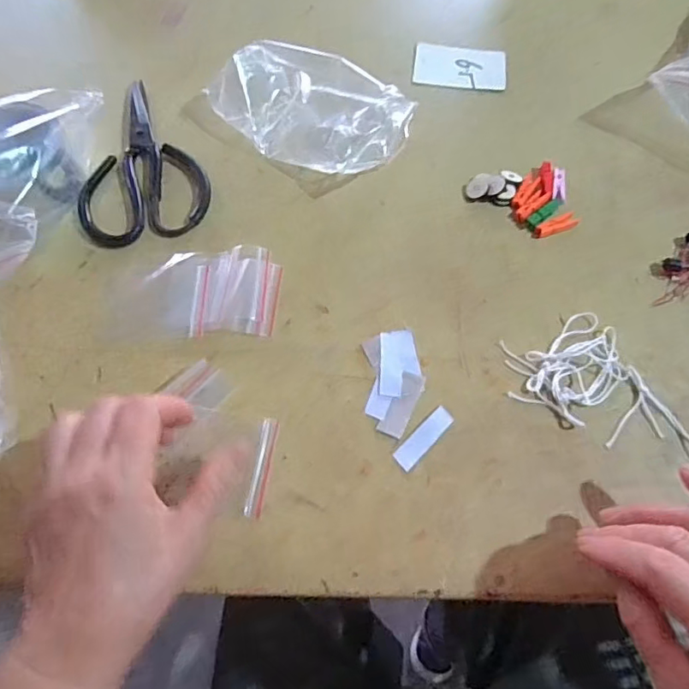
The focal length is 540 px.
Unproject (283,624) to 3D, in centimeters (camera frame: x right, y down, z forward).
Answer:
(-5.6, 26.0, 53.5)

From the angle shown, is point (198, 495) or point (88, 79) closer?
point (198, 495)

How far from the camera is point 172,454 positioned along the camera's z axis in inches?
14.00

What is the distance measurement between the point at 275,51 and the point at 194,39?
137 millimetres

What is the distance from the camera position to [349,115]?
436mm

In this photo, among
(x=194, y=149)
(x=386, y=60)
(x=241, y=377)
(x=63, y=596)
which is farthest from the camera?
(x=386, y=60)

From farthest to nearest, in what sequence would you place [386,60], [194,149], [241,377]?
[386,60] → [194,149] → [241,377]

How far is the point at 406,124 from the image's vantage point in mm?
467

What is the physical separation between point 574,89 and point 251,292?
1.229ft

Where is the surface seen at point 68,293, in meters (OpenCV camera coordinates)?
(-0.208, -0.040, 0.412)

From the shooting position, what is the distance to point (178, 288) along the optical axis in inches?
16.11

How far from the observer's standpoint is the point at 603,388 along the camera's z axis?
1.215 ft

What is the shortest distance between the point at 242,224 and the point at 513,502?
28.7cm

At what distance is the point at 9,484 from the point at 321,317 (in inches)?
8.87

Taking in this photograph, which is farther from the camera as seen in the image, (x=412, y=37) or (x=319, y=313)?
(x=412, y=37)

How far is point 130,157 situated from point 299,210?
15.9 centimetres

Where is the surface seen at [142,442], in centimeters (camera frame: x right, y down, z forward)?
(-10.5, 5.0, 29.0)

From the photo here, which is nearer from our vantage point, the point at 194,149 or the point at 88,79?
the point at 194,149

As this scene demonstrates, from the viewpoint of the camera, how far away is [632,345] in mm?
388

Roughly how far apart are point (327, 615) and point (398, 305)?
1.084 ft

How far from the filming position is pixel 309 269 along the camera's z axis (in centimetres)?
41.8

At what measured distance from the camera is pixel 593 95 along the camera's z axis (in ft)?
1.625

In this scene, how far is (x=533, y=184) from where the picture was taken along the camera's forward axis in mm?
441
